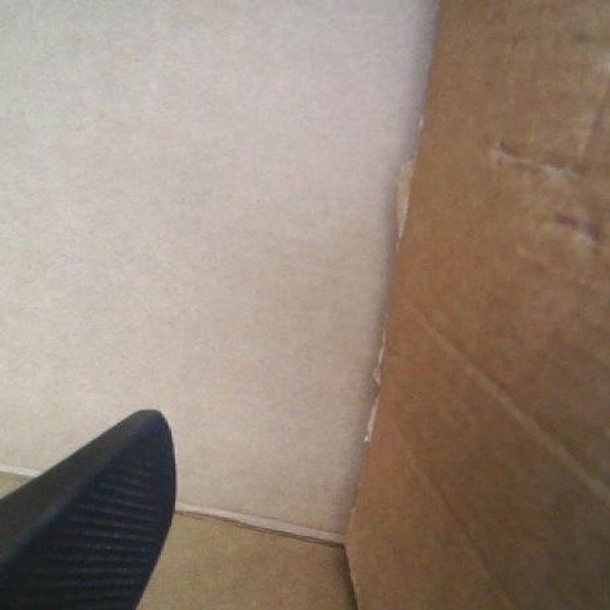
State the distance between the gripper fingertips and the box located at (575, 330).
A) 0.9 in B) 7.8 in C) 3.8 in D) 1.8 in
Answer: D
